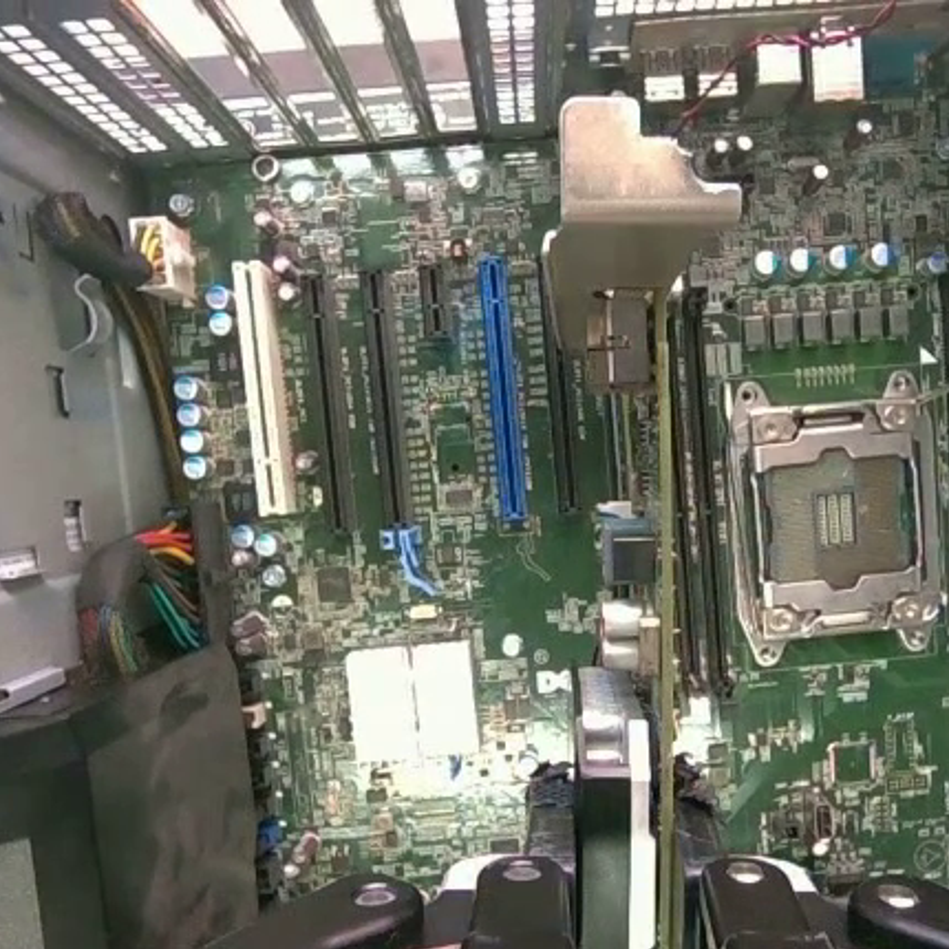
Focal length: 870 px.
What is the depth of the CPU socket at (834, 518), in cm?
31.4
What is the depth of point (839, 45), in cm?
27.6
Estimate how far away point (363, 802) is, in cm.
31.8
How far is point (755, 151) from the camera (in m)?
0.303
